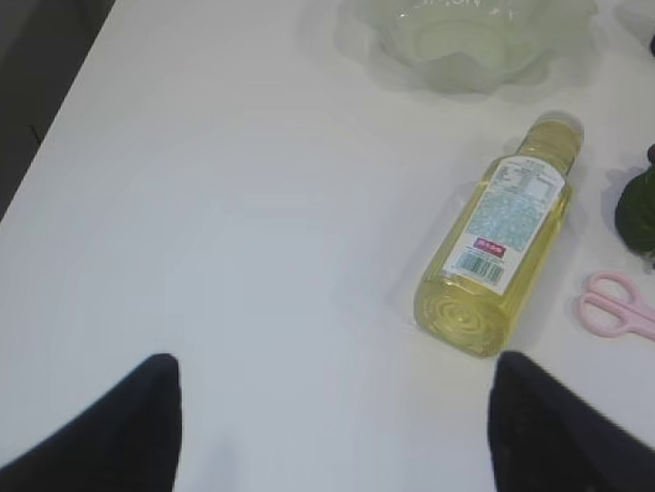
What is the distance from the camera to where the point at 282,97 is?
55.1 centimetres

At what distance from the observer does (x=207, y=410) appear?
0.371 m

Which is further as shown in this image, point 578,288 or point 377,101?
point 377,101

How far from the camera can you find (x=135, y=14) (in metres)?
0.628

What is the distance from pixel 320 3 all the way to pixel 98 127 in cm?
27.3

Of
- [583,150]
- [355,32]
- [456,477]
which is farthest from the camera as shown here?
[355,32]

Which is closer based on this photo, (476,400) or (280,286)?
(476,400)

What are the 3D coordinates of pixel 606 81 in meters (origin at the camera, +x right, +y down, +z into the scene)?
(0.259, -0.153, 0.569)

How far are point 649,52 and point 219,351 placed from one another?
50.3 centimetres

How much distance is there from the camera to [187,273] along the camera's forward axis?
432 millimetres

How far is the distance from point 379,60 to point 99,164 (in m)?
0.277

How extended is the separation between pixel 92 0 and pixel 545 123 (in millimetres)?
596

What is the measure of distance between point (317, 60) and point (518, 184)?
10.50 inches

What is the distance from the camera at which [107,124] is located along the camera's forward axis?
1.724 feet

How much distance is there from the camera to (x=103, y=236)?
45.1 cm

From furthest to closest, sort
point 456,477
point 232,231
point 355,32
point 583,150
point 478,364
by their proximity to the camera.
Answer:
point 355,32 > point 583,150 > point 232,231 > point 478,364 > point 456,477

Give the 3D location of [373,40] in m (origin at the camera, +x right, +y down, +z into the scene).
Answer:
(0.046, -0.205, 0.606)

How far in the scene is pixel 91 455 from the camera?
81 mm

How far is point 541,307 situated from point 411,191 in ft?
0.436

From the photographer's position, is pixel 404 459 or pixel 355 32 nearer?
pixel 404 459

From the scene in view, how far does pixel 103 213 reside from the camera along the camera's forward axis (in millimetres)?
464

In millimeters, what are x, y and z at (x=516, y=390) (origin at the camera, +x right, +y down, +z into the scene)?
(32, 25, 105)

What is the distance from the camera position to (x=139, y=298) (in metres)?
0.419
